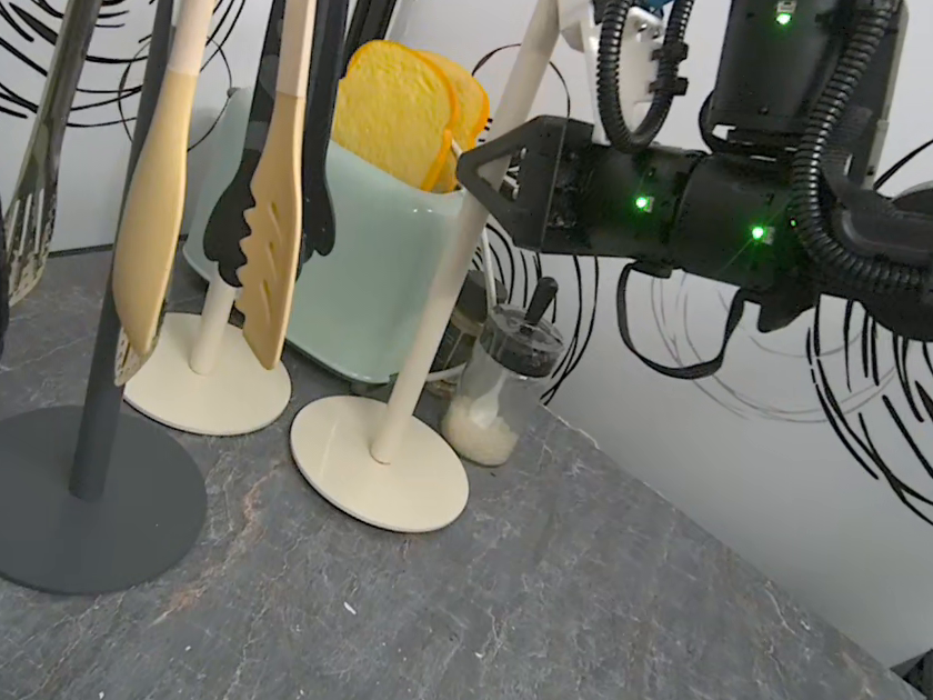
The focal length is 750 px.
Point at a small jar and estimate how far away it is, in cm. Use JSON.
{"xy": [493, 408], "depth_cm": 59.8}
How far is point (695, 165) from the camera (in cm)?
35.9
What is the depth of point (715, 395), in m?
0.68
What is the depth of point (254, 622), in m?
0.41
